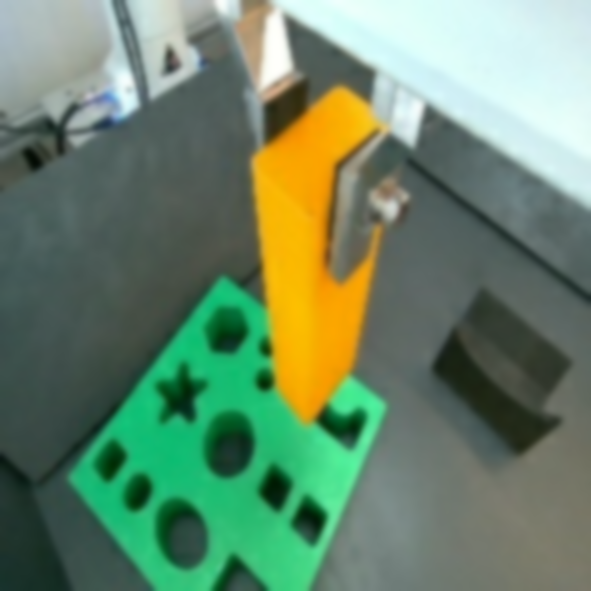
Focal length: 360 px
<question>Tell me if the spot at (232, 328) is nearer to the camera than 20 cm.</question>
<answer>Nope</answer>
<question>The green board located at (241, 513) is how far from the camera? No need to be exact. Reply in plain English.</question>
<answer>34 cm from the camera.</answer>
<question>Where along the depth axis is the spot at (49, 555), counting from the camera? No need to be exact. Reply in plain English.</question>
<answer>Roughly 35 cm.</answer>
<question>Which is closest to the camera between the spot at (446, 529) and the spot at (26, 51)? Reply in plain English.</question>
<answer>The spot at (446, 529) is closest.</answer>
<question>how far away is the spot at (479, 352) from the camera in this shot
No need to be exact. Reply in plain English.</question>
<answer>Roughly 47 cm.</answer>
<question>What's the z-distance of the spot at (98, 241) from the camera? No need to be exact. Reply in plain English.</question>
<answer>I'd estimate 40 cm.</answer>
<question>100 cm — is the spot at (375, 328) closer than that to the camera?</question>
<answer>Yep</answer>
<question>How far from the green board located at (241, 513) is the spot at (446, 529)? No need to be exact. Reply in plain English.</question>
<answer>It's about 22 cm.</answer>
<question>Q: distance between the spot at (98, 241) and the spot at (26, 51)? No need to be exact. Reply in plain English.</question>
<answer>I get 48 cm.</answer>
